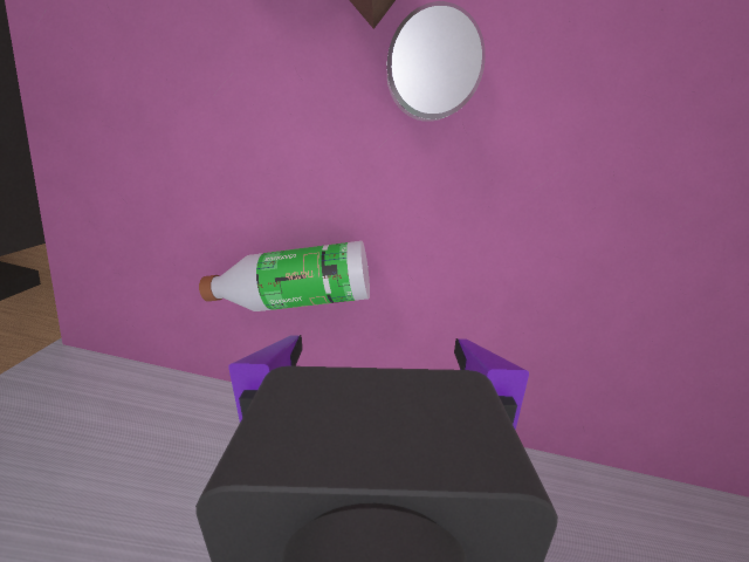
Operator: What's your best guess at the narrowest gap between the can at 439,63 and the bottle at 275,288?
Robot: 131 mm
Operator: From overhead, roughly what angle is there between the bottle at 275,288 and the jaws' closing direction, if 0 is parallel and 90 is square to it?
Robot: 8°
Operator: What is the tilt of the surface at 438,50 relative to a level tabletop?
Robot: 0°
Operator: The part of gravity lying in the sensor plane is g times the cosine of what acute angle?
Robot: 66°
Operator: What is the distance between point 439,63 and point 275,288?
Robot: 257 mm
